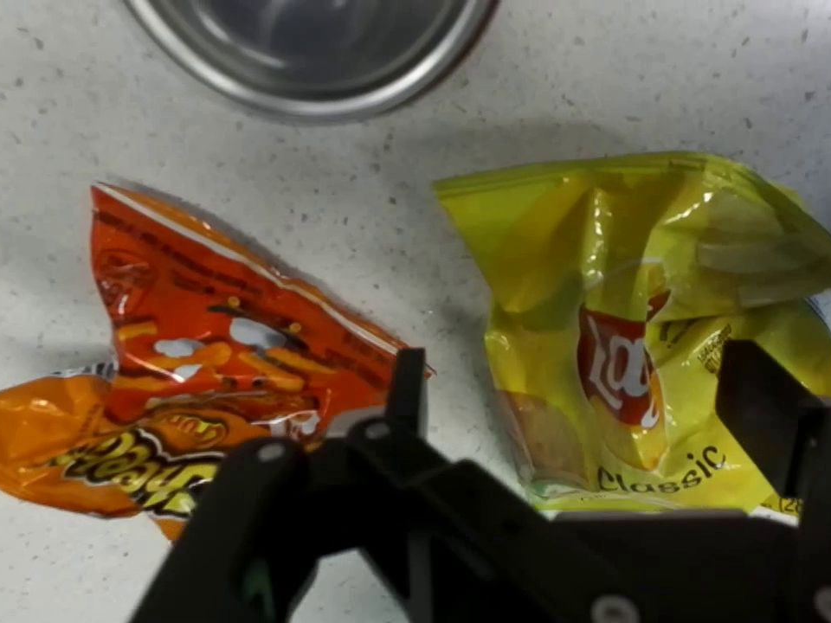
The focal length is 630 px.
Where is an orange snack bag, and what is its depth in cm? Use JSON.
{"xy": [244, 346], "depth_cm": 18.7}
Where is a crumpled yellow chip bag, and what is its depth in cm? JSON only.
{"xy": [634, 346], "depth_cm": 16.2}
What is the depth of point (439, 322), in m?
0.225
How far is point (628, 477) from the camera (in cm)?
18.2
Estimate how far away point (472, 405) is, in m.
0.242
